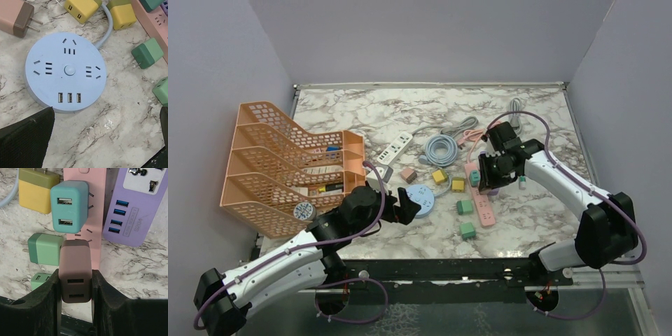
<question>How far is the pink plug at pixel (9, 19) from where the picture was taken (centimeters)? Roughly is fine.</question>
<answer>about 25 centimeters</answer>
<question>How far is the point at (25, 76) from where the picture was taken (centimeters)? Roughly is fine.</question>
<answer>about 24 centimeters</answer>
<question>How far is the point at (20, 62) from where the picture was taken (centimeters)? Roughly is fine.</question>
<answer>about 27 centimeters</answer>
<question>How far is the round blue hub at pixel (66, 71) from where the picture was taken (centimeters)? Roughly is fine.</question>
<answer>about 25 centimeters</answer>
<question>How far is the point at (142, 17) from where the picture was taken (centimeters)? Roughly is fine.</question>
<answer>about 33 centimeters</answer>
<question>How far is the point at (18, 31) from where the picture was taken (centimeters)? Roughly is fine.</question>
<answer>about 26 centimeters</answer>
